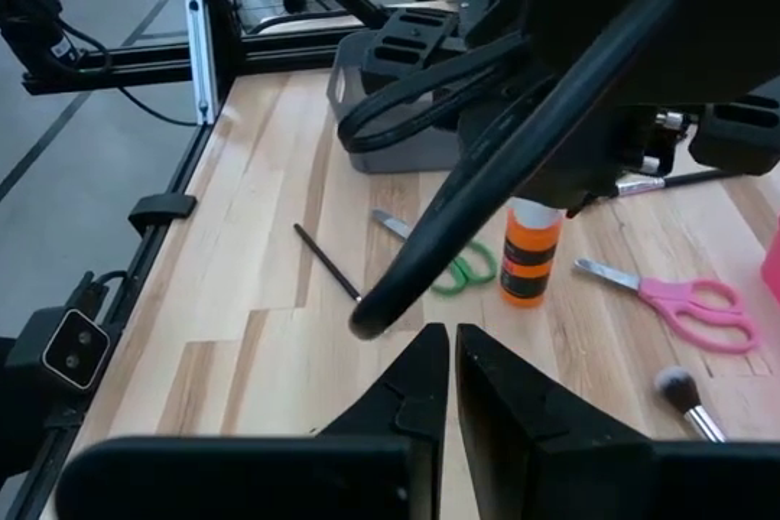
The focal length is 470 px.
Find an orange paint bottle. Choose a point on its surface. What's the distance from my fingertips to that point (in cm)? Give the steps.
Where the fingertips would meet: at (452, 342), depth: about 10.9 cm
Orange paint bottle: at (533, 218), depth: about 27.9 cm
Forward = object depth - fingertip depth = 27.9 - 10.9 = 17.0 cm
Right of the fingertips: about 6.5 cm
Down from the fingertips: about -4.5 cm
Total distance = sqrt(forward^2 + right^2 + down^2) = sqrt(17.0^2 + 6.5^2 + (-4.5)^2) = 18.7 cm
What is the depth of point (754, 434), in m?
0.273
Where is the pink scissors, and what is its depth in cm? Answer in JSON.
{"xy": [675, 301], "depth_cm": 32.7}
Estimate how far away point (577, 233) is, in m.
0.385
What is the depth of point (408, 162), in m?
0.442
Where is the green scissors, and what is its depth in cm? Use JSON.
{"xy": [462, 273], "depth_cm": 36.5}
